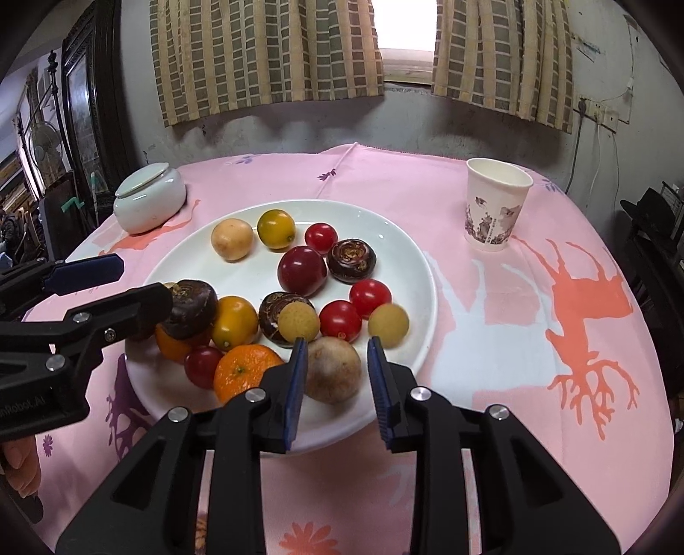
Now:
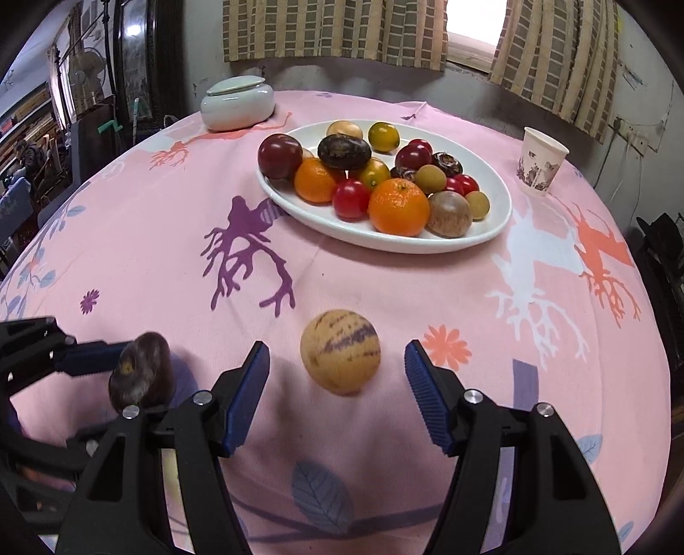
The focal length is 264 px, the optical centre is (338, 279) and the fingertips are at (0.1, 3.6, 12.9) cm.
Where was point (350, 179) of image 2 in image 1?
[204, 339]
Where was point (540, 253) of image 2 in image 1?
[488, 375]
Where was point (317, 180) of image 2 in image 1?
[172, 347]
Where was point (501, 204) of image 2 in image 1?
[425, 312]
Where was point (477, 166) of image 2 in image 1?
[398, 246]
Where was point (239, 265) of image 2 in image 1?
[124, 448]
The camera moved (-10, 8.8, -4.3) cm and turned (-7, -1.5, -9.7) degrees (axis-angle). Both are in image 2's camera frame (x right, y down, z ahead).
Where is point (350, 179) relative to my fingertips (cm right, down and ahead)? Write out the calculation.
Same point in image 1: (204, 339)
Lens distortion: too large to triangulate
Depth ≈ 19.7 cm
Right of the camera ≈ 0.9 cm
Down from the camera ≈ -7.8 cm
Offset = (right, down, depth) - fingertips = (0.9, -7.8, 19.7) - (0.1, 3.6, 12.9) = (0.8, -11.4, 6.8) cm
Between the fingers? no
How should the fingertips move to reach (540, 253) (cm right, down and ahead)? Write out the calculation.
Same point in image 1: (488, 375)
Lens distortion: too large to triangulate
Depth ≈ 20.0 cm
Right of the camera ≈ 19.6 cm
Down from the camera ≈ -2.5 cm
Offset = (right, down, depth) - fingertips = (19.6, -2.5, 20.0) - (0.1, 3.6, 12.9) = (19.5, -6.1, 7.1) cm
Between the fingers? no
